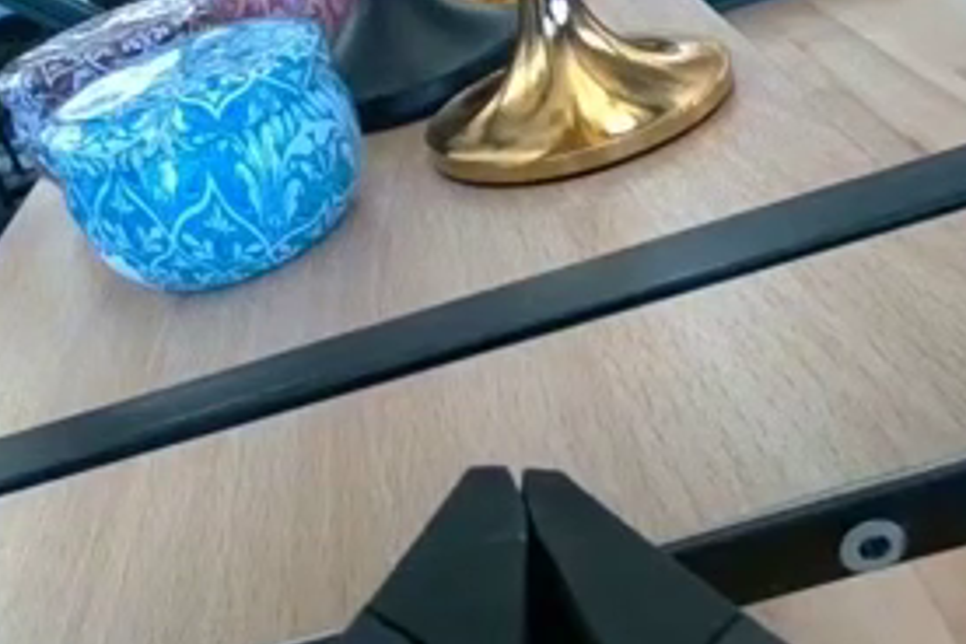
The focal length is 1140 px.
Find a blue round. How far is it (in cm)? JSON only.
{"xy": [208, 155], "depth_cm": 21.2}
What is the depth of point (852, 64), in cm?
58.2
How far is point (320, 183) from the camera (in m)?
0.225
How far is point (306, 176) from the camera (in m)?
0.222
